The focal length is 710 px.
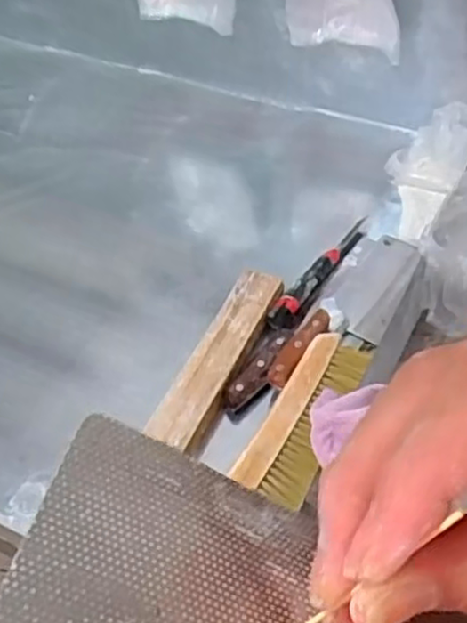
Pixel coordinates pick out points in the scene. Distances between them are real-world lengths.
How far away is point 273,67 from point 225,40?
97 mm

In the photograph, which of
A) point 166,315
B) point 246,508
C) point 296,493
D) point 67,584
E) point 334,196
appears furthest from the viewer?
point 334,196

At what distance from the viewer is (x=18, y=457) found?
78.2 cm

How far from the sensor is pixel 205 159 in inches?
47.10

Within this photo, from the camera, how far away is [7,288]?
3.147 feet

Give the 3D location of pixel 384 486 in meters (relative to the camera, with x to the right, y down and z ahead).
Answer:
(0.032, 0.037, 0.146)

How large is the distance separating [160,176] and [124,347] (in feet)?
1.184

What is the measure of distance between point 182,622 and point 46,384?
28.18 inches

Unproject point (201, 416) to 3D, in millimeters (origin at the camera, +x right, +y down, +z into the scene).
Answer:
(-32, 112, 758)

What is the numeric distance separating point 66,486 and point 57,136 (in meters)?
1.134

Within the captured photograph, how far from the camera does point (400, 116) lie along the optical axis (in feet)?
3.847

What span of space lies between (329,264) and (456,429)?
2.616ft

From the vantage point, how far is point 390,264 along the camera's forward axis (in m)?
0.945

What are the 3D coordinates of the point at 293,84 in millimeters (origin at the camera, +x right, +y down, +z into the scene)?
(104, -385, 1211)

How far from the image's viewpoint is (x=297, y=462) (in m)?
0.726

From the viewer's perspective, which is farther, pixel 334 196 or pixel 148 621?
pixel 334 196

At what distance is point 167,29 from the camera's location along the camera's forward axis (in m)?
1.233

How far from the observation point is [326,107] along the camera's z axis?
1239 mm

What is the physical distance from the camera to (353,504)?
0.158m

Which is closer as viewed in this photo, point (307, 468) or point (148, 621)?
point (148, 621)

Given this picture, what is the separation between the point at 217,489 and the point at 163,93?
1192mm

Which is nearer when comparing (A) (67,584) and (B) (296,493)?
(A) (67,584)

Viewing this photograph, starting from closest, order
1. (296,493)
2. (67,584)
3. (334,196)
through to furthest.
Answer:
(67,584)
(296,493)
(334,196)
